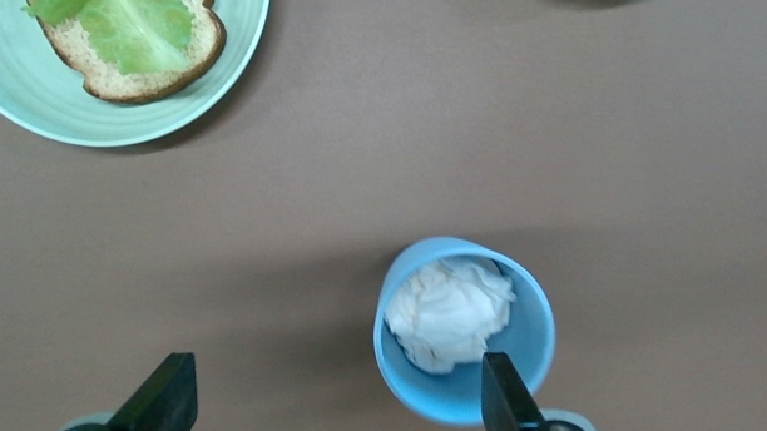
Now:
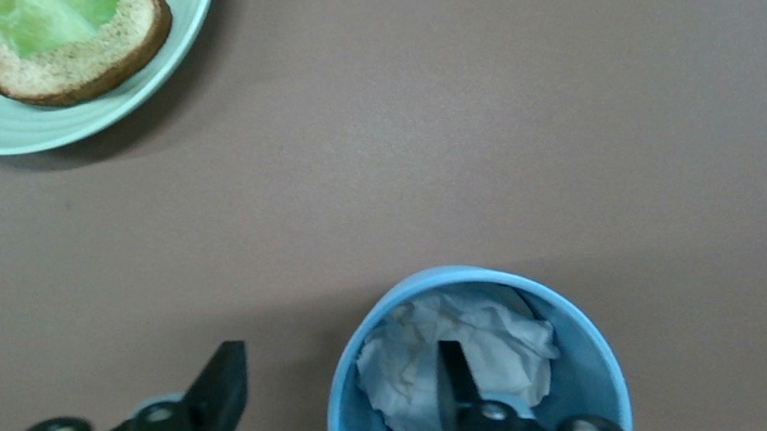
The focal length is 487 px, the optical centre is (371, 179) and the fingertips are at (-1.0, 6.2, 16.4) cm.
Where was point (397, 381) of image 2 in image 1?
[407, 315]
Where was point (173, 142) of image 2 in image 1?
[228, 134]
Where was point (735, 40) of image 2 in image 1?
[660, 70]
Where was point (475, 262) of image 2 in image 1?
[460, 232]
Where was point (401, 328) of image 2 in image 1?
[410, 281]
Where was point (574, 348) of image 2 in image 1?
[525, 296]
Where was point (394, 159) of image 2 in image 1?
[401, 153]
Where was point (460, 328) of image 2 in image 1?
[450, 280]
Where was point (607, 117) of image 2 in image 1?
[562, 125]
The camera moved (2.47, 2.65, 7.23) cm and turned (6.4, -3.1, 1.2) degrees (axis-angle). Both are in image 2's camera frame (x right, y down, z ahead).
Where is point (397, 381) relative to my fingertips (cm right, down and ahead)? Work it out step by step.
Same point in image 1: (407, 315)
Lens distortion: small
Without the rotation = (407, 315) rotated by (-6.4, 3.1, -1.2) degrees = (439, 376)
Parallax in x = 439 − 397 = 42 px
Pixels from centre = 439 − 371 = 68 px
Depth = (focal length × move right − pixels from centre × move ahead) ÷ parallax = (487 × 2.47 − 68 × 7.23) ÷ 42 = (1202.89 − 491.64) ÷ 42 = 711.25 ÷ 42 = 16.9 cm
Right of the camera = (x − centre x) × depth ÷ focal length = (397 − 371) × 16.9 ÷ 487 = 0.9 cm
Down from the camera = (y − centre y) × depth ÷ focal length = (381 − 179) × 16.9 ÷ 487 = 7.0 cm
Offset = (right, down, depth) − fingertips = (0.9, 7.0, 16.9) − (-1.0, 6.2, 16.4) = (1.9, 0.8, 0.5) cm
Between the fingers? yes
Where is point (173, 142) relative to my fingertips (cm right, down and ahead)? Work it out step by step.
Same point in image 1: (228, 134)
Lens distortion: small
Without the rotation = (228, 134) rotated by (-6.4, 3.1, -1.2) degrees = (256, 191)
Parallax in x = 256 − 173 = 83 px
Pixels from centre = 256 − 371 = -115 px
Depth = (focal length × move right − pixels from centre × move ahead) ÷ parallax = (487 × 2.47 − (-115) × 7.23) ÷ 83 = (1202.89 − (-831.45)) ÷ 83 = 2034.34 ÷ 83 = 24.5 cm
Right of the camera = (x − centre x) × depth ÷ focal length = (173 − 371) × 24.5 ÷ 487 = -10.0 cm
Down from the camera = (y − centre y) × depth ÷ focal length = (142 − 179) × 24.5 ÷ 487 = -1.9 cm
Offset = (right, down, depth) − fingertips = (-10.0, -1.9, 24.5) − (-1.0, 6.2, 16.4) = (-9.0, -8.1, 8.1) cm
Between the fingers? no
